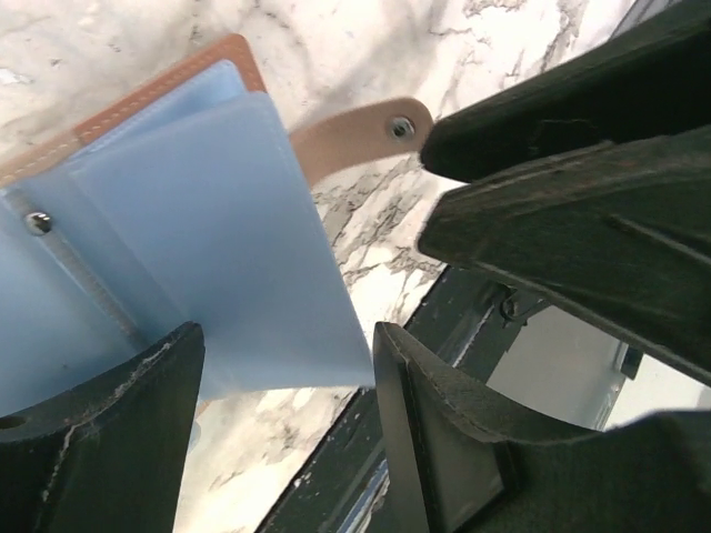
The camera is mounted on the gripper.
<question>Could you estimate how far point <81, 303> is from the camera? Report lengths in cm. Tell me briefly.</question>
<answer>The range from the camera to point <81, 303> is 12.2 centimetres.</answer>
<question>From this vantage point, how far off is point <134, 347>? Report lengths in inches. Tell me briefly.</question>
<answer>In camera coordinates, point <134, 347> has a depth of 5.4 inches.</answer>
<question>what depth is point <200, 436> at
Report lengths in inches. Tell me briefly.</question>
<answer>In camera coordinates, point <200, 436> has a depth of 6.9 inches.</answer>
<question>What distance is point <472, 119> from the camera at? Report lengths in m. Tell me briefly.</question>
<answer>From where the picture was taken, point <472, 119> is about 0.119 metres away.</answer>
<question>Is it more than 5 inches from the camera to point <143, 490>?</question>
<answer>No.</answer>
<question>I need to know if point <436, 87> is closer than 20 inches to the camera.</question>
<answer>Yes.</answer>
